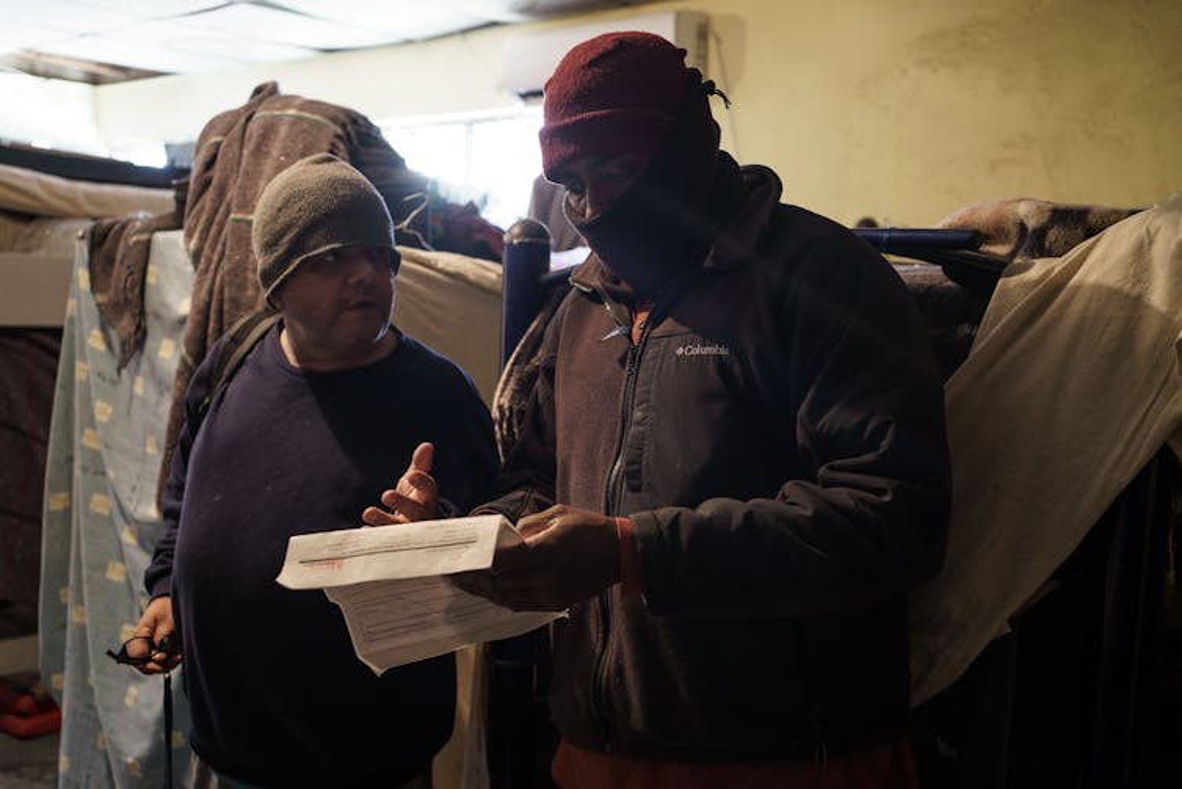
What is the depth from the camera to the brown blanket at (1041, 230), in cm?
135.3
